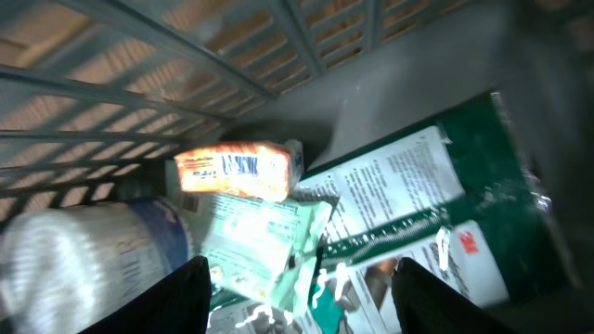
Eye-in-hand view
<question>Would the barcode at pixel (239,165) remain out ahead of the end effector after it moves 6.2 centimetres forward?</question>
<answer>Yes</answer>
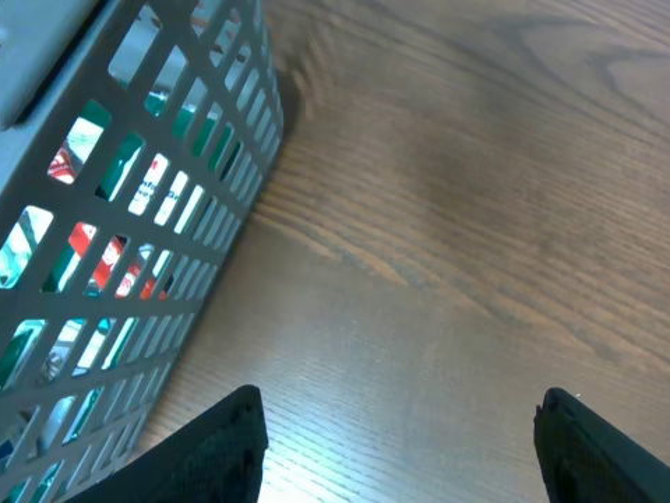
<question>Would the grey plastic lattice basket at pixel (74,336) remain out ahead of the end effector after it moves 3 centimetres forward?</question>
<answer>Yes</answer>
